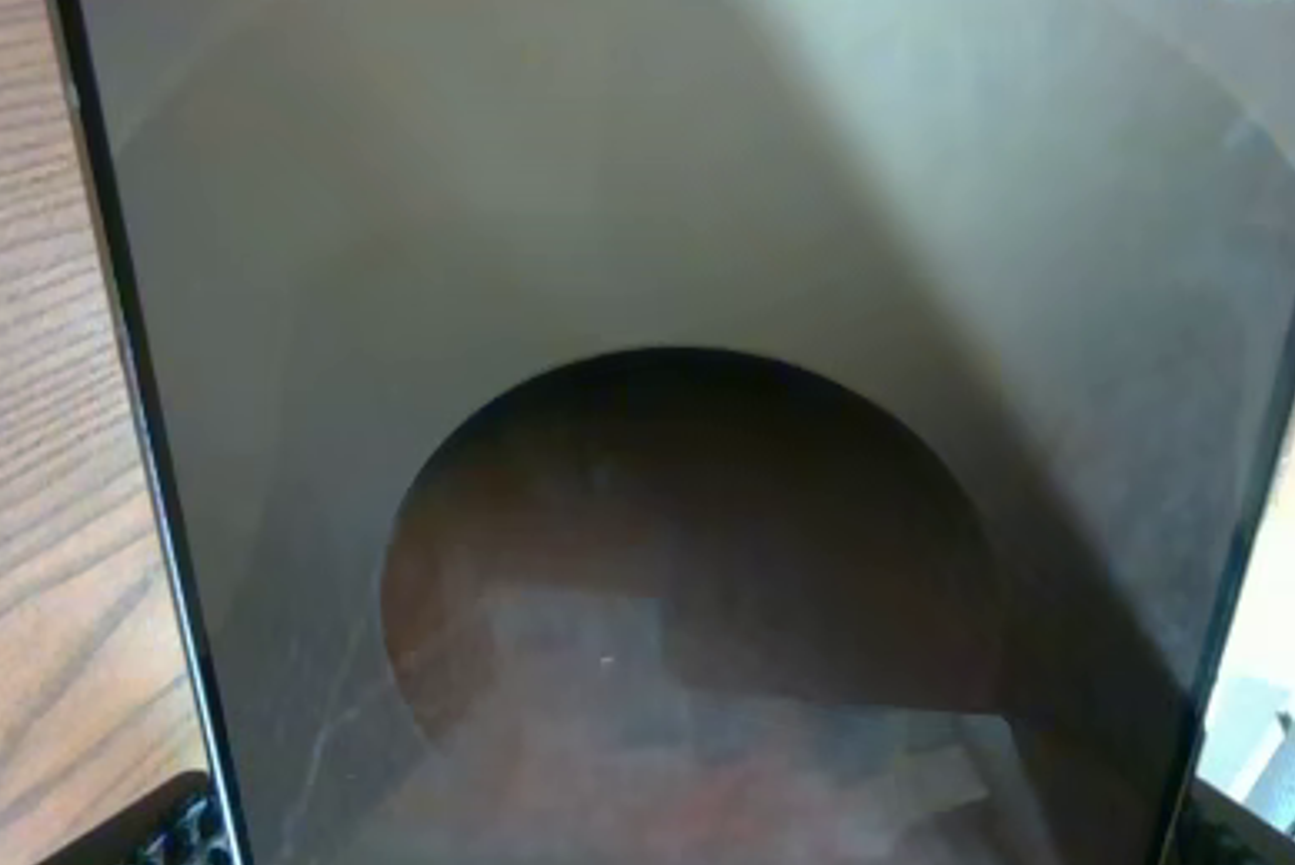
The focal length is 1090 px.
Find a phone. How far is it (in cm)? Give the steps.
Location: (722, 212)
Edges: (148, 452), (1276, 452)
Apparent size = 1276 - 148 = 1128 px
Actual size ~ 7.5 cm
Distance from the camera = focal length * actual size / apparent size = 1090 * 7.5 / 1128 = 7.2 cm
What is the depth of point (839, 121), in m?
0.064
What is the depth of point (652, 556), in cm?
7.7
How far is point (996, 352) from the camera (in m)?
0.069
